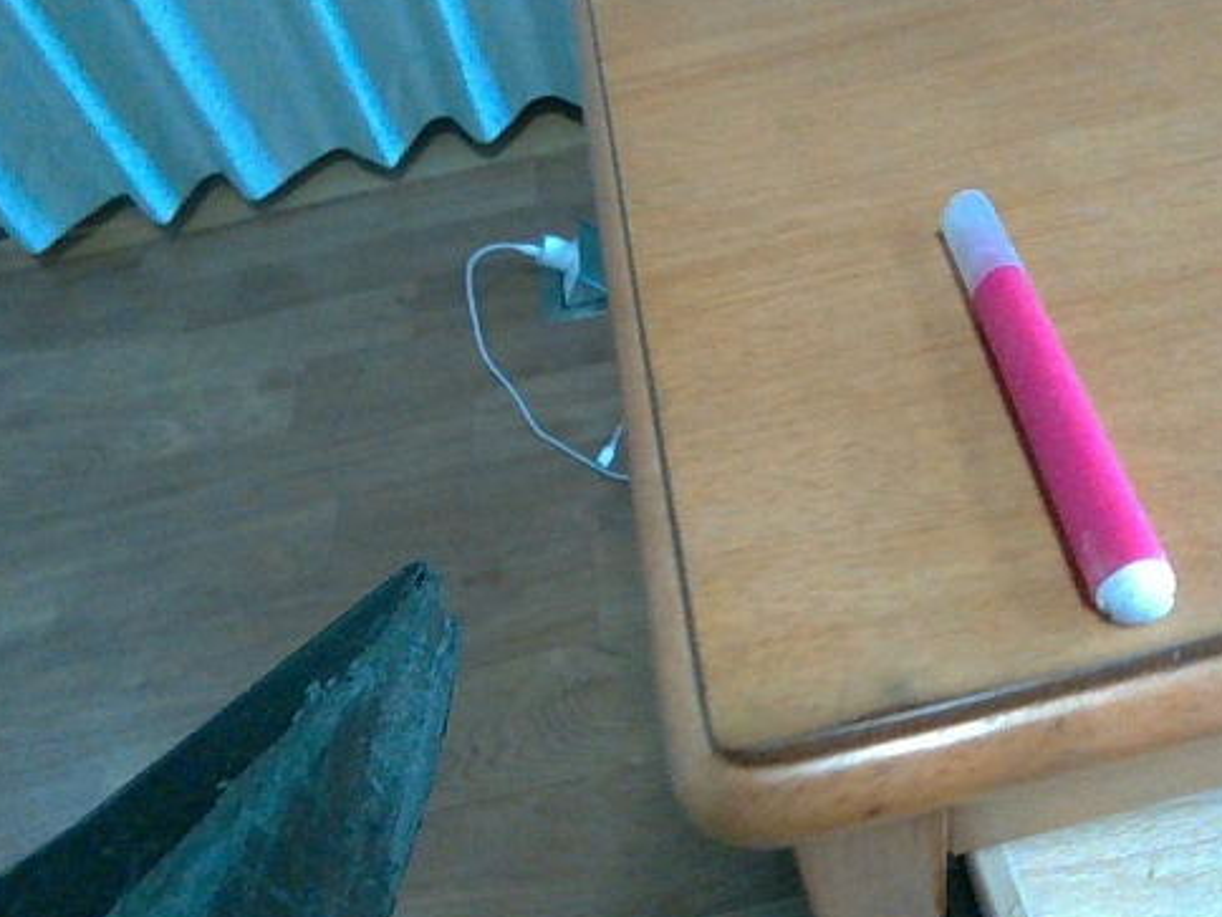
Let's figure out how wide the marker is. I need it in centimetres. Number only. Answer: 1.7
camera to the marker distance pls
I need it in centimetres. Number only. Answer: 22.0
